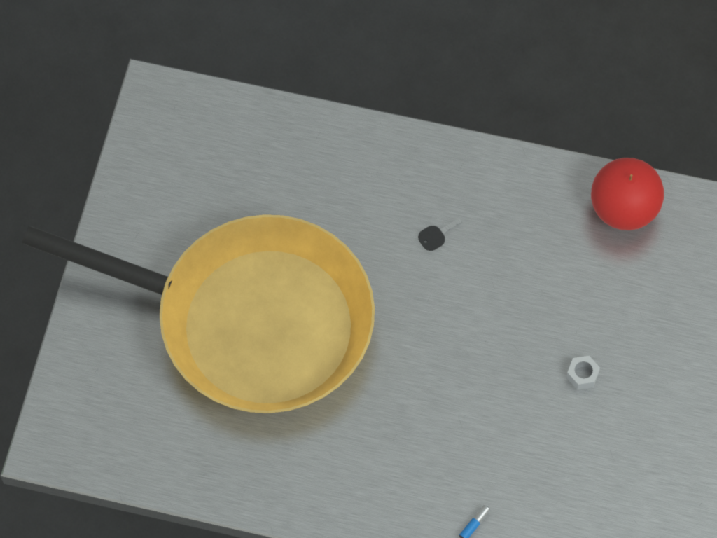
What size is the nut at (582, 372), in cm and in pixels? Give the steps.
Physical size ≈ 4.0 cm
Edges: (577, 388), (589, 356)
Apparent size = √((589 − 577)² + (388 − 356)²) = 34 px
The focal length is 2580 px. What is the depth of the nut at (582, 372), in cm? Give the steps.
Depth = focal length × physical size ÷ apparent size = 2580 × 4.0 ÷ 34 = 303.5 cm
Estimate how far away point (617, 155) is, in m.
3.706
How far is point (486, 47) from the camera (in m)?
3.778
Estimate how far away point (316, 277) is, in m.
2.936
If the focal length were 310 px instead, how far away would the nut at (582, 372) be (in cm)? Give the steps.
Depth = focal length × physical size ÷ apparent size = 310 × 4.0 ÷ 34 = 36.5 cm
